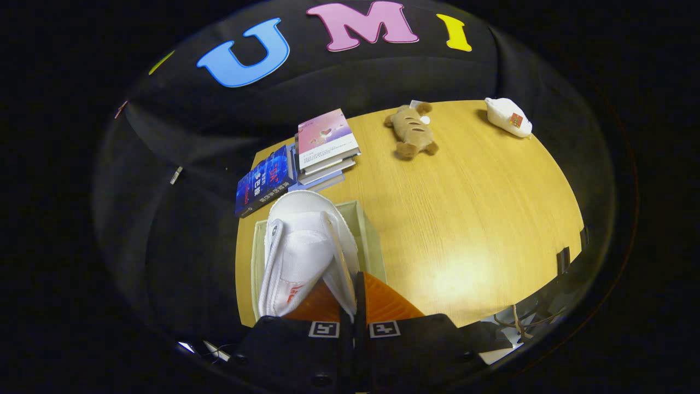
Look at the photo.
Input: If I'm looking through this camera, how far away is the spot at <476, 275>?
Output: 0.287 m
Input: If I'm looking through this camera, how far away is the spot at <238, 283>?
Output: 0.434 m
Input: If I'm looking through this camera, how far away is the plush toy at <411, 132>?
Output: 0.426 m
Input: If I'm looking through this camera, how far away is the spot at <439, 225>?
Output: 0.364 m
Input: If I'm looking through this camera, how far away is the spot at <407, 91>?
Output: 0.561 m
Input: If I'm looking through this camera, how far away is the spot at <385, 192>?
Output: 0.438 m
